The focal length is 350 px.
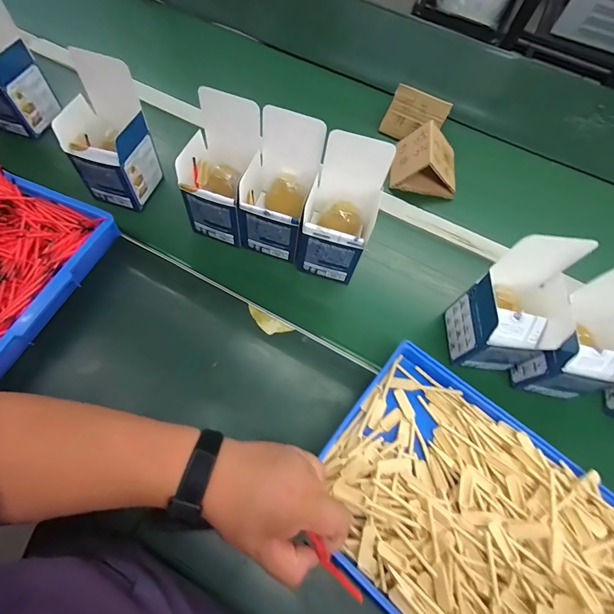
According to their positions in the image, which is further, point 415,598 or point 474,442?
point 474,442

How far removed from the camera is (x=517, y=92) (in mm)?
751

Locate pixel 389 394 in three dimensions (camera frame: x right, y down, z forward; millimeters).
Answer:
(102, 108, 441)

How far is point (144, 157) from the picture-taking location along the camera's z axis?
1.625 feet

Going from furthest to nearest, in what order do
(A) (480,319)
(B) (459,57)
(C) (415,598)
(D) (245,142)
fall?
(B) (459,57) > (D) (245,142) > (A) (480,319) > (C) (415,598)

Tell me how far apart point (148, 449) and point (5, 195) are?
40.2cm

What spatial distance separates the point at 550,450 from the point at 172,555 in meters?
0.42

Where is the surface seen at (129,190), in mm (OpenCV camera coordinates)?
(-255, -169, 485)

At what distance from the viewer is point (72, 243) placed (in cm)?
45.5

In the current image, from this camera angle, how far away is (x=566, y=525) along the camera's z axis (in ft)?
1.22

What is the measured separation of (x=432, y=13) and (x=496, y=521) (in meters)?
2.06

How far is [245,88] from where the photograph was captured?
1.10m

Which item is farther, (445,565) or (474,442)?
(474,442)

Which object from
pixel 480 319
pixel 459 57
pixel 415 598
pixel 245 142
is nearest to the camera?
pixel 415 598

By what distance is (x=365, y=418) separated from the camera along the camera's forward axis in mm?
422

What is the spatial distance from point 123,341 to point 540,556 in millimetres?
517

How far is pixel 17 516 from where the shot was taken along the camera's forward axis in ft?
0.87

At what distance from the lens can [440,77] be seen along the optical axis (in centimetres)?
77.6

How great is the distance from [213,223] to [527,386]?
1.555 ft

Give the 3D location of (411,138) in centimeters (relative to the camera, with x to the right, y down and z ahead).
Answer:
(18.2, -29.7, 59.8)

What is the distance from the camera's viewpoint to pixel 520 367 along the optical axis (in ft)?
1.52

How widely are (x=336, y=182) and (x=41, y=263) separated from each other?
40.1 cm

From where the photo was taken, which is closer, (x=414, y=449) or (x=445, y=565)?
(x=445, y=565)
